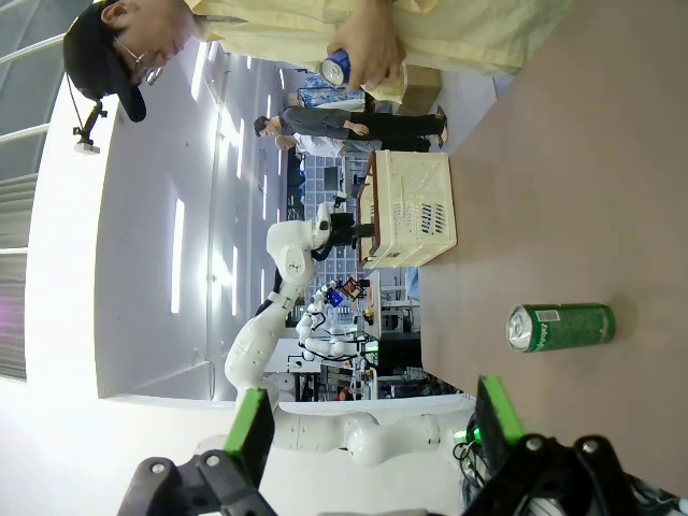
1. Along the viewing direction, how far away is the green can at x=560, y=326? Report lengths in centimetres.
Close to 36.0 centimetres.
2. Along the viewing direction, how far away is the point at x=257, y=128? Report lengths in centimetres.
Close to 271.4 centimetres.
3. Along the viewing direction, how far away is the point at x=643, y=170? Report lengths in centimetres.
Close to 31.5 centimetres.
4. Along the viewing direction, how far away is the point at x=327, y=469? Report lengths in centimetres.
Close to 160.8 centimetres.
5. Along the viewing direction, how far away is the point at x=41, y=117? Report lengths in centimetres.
Close to 224.6 centimetres.
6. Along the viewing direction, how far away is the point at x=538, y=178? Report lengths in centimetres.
Close to 53.3 centimetres.
